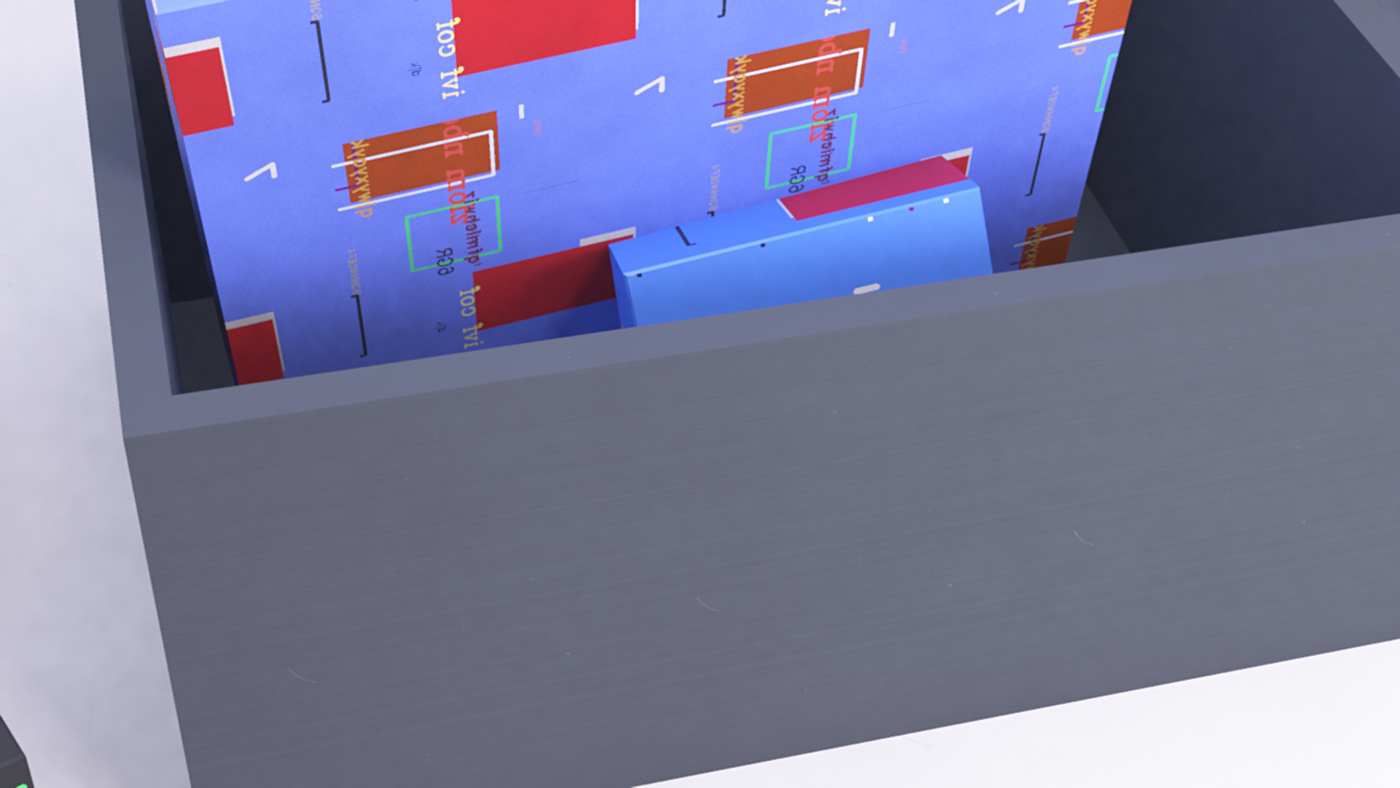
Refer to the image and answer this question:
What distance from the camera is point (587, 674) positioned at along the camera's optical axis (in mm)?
619

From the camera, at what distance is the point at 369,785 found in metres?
0.627

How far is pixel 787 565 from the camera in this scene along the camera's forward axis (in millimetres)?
610

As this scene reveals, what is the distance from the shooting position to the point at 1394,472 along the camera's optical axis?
2.144 feet

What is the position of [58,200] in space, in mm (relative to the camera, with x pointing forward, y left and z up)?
(855, 246, 74)

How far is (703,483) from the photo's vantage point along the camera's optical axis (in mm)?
579

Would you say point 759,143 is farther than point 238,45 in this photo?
Yes

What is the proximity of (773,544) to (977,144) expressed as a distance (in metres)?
0.148

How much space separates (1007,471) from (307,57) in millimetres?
216

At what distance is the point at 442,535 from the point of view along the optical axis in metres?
0.567

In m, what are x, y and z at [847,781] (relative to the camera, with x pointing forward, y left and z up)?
(0.664, -0.044, -0.115)

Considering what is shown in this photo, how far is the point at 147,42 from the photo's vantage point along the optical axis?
2.407 feet

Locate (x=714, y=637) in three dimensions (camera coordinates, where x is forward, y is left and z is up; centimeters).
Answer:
(62.3, -0.4, -6.8)

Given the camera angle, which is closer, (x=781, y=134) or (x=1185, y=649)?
(x=781, y=134)

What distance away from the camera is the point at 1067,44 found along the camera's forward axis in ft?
2.123

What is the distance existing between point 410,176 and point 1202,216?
0.314 m

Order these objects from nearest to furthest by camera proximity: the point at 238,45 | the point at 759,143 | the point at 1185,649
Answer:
the point at 238,45
the point at 759,143
the point at 1185,649

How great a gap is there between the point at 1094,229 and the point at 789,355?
333mm

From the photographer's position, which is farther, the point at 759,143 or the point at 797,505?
the point at 759,143

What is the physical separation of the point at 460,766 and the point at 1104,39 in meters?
0.281

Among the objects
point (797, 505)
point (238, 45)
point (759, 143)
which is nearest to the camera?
point (238, 45)

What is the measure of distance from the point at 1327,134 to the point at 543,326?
250 mm

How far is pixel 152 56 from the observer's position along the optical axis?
29.04 inches
